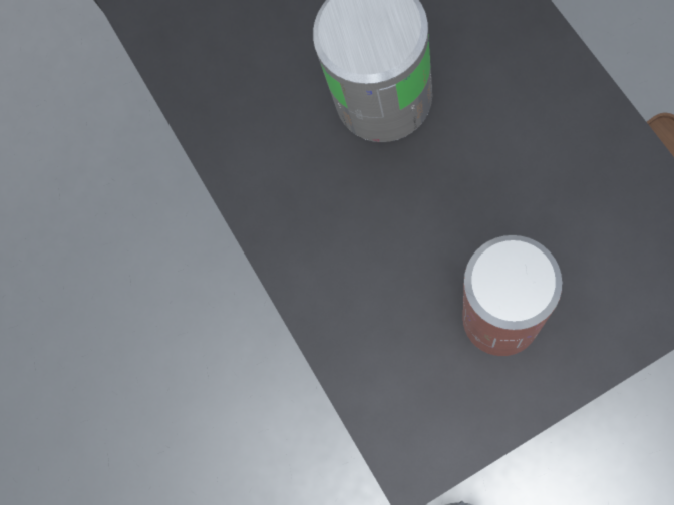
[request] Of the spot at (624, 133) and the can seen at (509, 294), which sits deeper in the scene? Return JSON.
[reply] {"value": "spot at (624, 133)"}
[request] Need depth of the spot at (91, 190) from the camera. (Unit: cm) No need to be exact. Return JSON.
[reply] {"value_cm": 130}
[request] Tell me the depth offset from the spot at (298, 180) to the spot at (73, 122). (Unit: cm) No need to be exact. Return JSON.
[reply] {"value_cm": 71}
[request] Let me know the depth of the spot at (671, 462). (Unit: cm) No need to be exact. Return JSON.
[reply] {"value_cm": 109}
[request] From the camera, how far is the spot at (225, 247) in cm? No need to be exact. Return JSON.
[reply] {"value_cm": 125}
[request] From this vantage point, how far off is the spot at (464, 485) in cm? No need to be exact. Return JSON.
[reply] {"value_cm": 112}
